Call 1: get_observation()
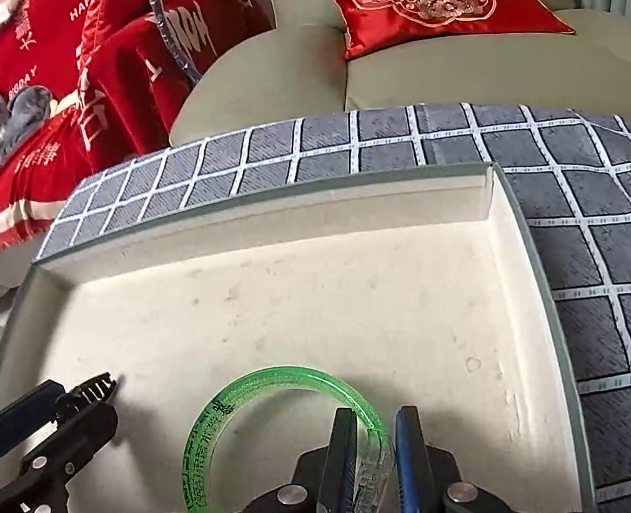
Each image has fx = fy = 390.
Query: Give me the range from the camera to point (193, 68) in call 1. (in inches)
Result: The camera is separated from point (193, 68) in call 1 by 25.4 inches.
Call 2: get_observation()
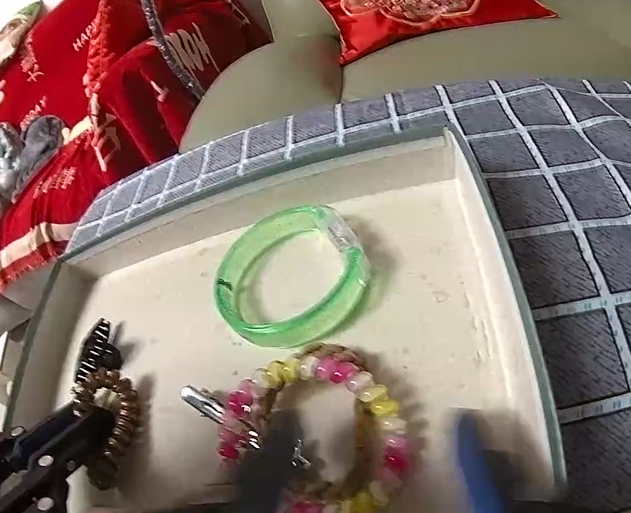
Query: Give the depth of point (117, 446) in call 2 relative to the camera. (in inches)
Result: The scene depth at point (117, 446) in call 2 is 6.0 inches.
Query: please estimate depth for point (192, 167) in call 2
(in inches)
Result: From where the picture was taken, point (192, 167) in call 2 is about 12.5 inches away.
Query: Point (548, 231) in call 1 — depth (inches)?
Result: Relative to the camera, point (548, 231) in call 1 sits at a depth of 6.4 inches.
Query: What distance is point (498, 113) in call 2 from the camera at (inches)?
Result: Point (498, 113) in call 2 is at a depth of 8.9 inches.
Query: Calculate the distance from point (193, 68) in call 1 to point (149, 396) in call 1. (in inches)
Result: The distance from point (193, 68) in call 1 to point (149, 396) in call 1 is 26.1 inches.
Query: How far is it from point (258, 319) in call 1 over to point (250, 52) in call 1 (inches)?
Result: Between point (258, 319) in call 1 and point (250, 52) in call 1, the distance is 22.6 inches.
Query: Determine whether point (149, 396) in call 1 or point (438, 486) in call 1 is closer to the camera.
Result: For point (149, 396) in call 1 versus point (438, 486) in call 1, closer to the camera is point (438, 486) in call 1.
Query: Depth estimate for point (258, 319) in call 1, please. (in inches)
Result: Point (258, 319) in call 1 appears at a camera distance of 6.7 inches.
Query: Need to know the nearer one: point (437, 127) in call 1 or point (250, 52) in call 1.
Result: Checking point (437, 127) in call 1 against point (250, 52) in call 1, the one with less depth is point (437, 127) in call 1.
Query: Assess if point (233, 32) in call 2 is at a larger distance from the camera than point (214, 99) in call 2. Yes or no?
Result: Yes.
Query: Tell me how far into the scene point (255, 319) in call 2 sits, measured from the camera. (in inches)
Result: Point (255, 319) in call 2 appears at a camera distance of 7.1 inches.
